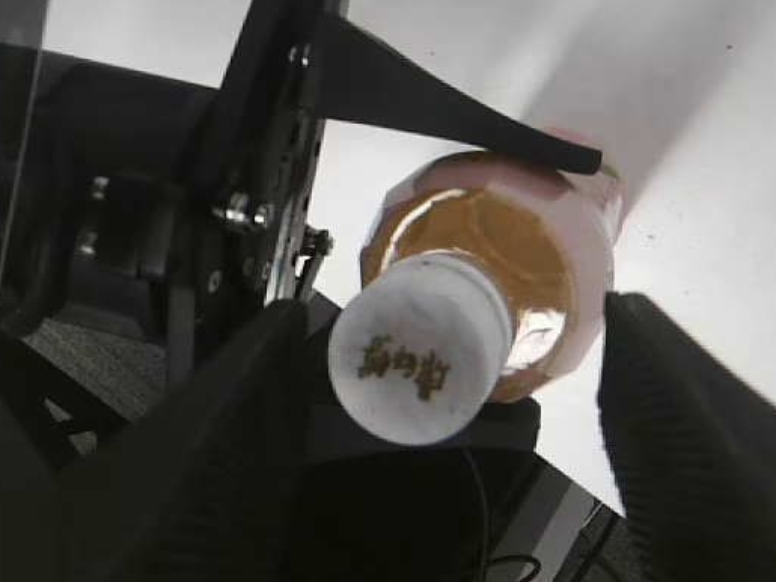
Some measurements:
How far is the cap seen at x=419, y=346 from my fingertips? (in centimetres)

~0.6 centimetres

